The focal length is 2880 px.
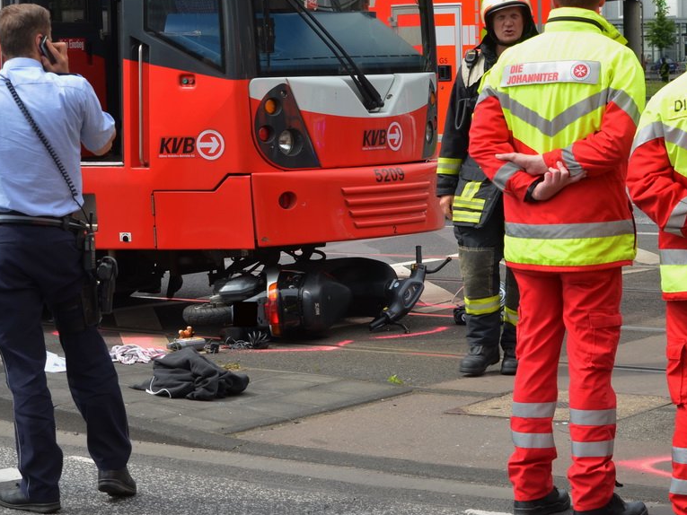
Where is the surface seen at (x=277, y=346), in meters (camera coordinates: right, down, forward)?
(-0.41, 0.56, 18.14)

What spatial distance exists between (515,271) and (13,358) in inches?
74.5

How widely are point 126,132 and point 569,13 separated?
8.60m

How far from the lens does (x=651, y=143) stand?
9376mm

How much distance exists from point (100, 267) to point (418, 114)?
8.86m

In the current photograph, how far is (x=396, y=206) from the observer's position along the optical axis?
19.1 m

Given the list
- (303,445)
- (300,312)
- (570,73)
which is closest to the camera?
(570,73)

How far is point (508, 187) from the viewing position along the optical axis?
1028cm

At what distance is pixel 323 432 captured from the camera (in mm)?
13096

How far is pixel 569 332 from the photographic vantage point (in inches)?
395

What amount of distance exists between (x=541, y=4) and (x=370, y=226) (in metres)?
14.6

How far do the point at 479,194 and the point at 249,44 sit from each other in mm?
2947

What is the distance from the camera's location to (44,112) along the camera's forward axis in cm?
1069

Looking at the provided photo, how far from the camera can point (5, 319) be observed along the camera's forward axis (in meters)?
10.6

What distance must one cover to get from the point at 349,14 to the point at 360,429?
253 inches

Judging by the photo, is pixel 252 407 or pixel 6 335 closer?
pixel 6 335

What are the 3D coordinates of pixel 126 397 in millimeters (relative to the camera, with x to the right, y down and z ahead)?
(-1087, 703, 14393)

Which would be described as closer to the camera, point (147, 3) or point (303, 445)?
point (303, 445)

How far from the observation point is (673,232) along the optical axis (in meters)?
9.35

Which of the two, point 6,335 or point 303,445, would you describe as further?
point 303,445

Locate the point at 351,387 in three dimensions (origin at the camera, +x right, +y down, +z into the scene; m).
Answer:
(0.04, 0.67, 14.90)

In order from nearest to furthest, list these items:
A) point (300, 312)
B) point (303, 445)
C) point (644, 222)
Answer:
point (303, 445), point (300, 312), point (644, 222)

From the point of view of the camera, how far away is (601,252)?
391 inches
